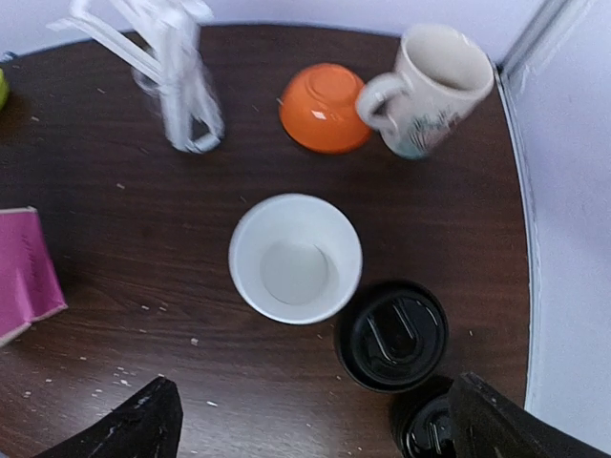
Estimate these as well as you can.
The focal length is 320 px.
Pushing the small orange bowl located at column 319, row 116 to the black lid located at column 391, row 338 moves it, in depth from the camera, closer
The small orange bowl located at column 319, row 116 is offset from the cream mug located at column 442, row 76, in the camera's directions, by 126 mm to the left, 36 mm down and 47 mm forward.
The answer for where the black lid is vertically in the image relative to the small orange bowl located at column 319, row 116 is down.
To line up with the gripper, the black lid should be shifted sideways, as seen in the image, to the left.
